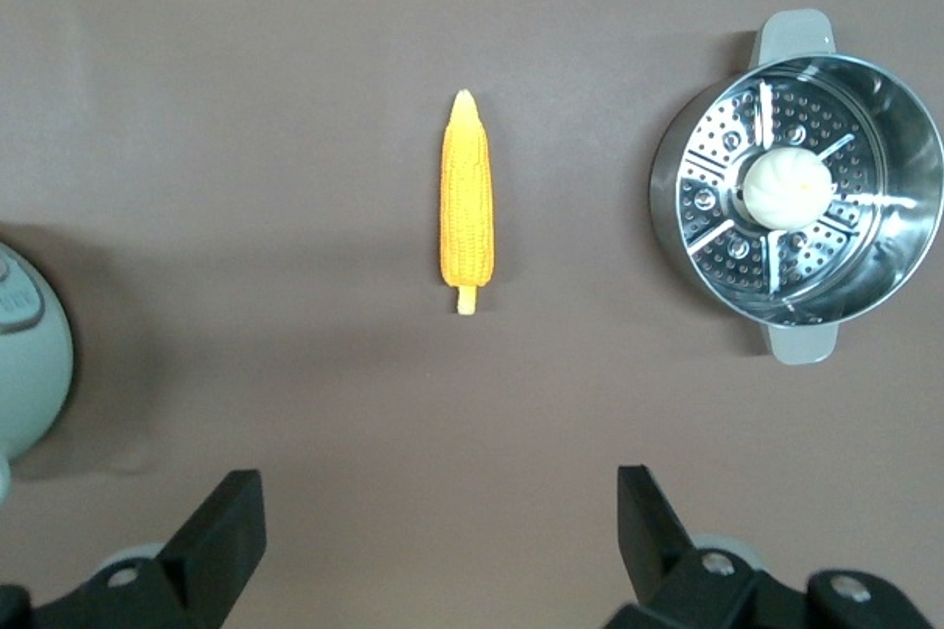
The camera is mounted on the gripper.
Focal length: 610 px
Question: Do the fingers need to come up or go down in the wrist cam's view to aim at the corn?
Answer: up

Question: Along the gripper's pointing direction, would the corn lie beyond a 20 cm advance?
Answer: yep

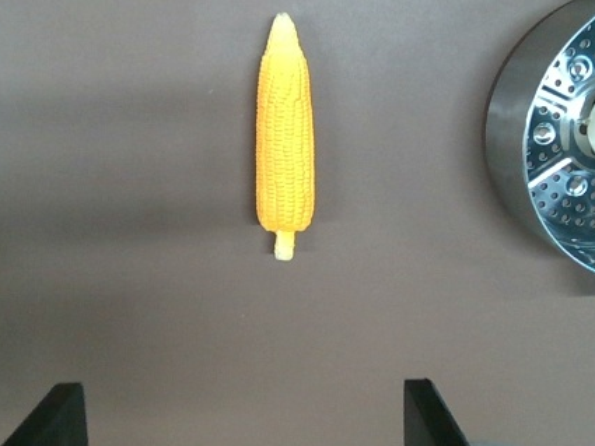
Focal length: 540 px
Question: Do the fingers need to come up or go down in the wrist cam's view to aim at the corn?
Answer: up

Question: Along the gripper's pointing direction, would the corn lie beyond a 60 cm advance?
Answer: nope

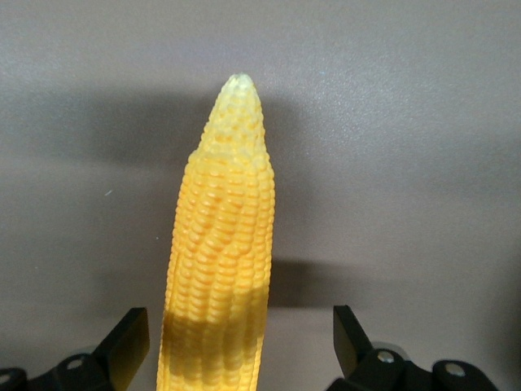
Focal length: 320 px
Question: Do the fingers need to come up or go down in the wrist cam's view to aim at the corn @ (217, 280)?
Answer: up

